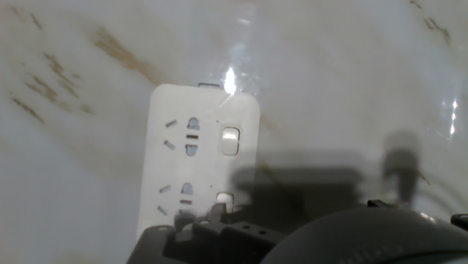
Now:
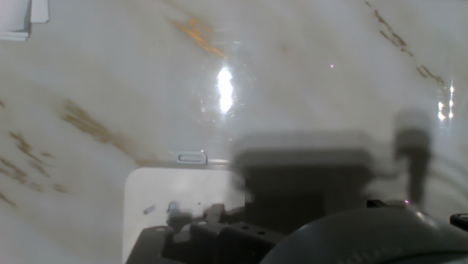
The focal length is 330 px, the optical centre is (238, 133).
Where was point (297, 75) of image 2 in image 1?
[314, 18]
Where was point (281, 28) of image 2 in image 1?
out of view
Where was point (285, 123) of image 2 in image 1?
[300, 63]
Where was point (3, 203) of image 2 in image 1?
[32, 119]
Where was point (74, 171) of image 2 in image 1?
[101, 94]
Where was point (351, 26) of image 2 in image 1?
out of view
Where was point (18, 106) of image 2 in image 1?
[54, 30]
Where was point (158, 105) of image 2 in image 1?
[183, 38]
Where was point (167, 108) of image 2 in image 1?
[191, 41]
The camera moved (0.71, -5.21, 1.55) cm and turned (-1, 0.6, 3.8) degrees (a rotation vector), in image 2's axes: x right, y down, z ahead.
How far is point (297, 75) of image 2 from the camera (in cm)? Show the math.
Same point in image 1: (314, 18)
Lens distortion: small
Without the rotation = (314, 18) rotated by (1, -0.6, -3.8) degrees = (303, 7)
Parallax in y = 7 - 75 = -68 px
Pixels from centre = 7 - 133 = -126 px
Depth = (focal length * move down - pixels from centre * move ahead) / parallax = (330 * (-5.21) - (-126) * 1.55) / (-68) = (-1719.3 - (-195.3)) / (-68) = -1524 / (-68) = 22.4 cm
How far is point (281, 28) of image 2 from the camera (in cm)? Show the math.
Same point in image 1: out of view, so can't triangulate
Depth ~ 22.8 cm
